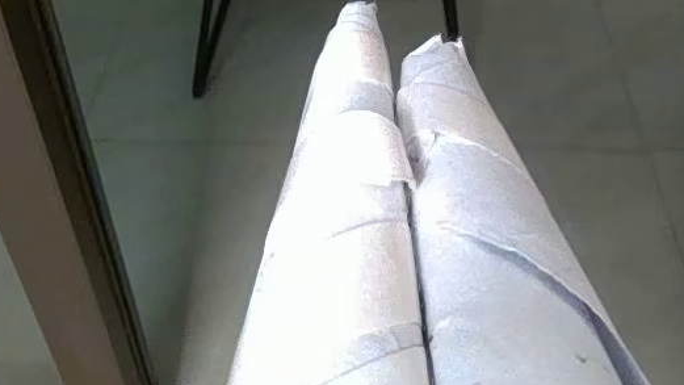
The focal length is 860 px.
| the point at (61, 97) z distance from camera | 839 mm |
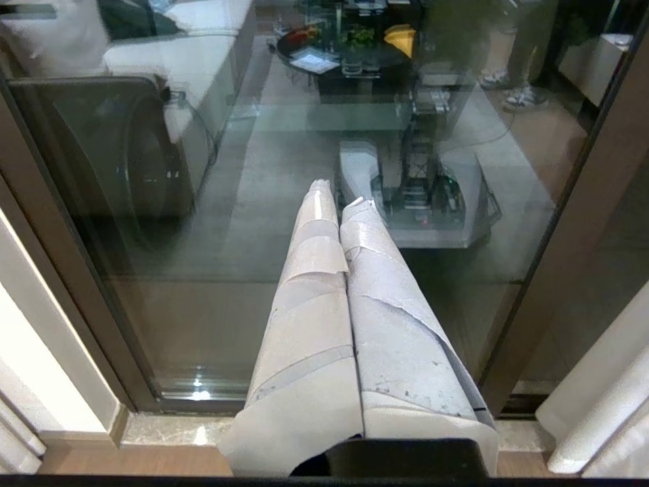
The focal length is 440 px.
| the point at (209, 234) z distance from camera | 852 mm |
